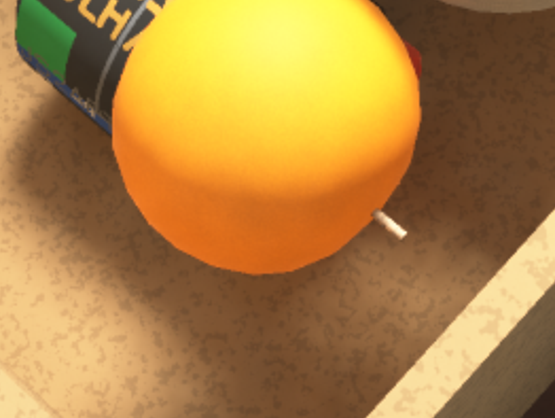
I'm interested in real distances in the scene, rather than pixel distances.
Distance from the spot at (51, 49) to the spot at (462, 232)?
5.9 inches
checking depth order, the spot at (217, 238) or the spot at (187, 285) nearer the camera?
The spot at (217, 238)
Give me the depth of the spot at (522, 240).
21.5 inches
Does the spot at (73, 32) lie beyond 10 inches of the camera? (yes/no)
Yes
